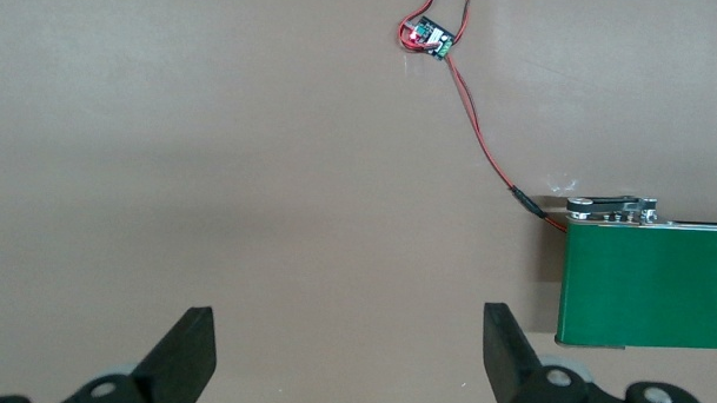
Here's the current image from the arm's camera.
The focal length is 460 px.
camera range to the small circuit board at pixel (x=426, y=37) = 56.3 centimetres.
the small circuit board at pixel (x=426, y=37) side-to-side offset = Right 6.7 centimetres.
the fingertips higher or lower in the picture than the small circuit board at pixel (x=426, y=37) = Lower.
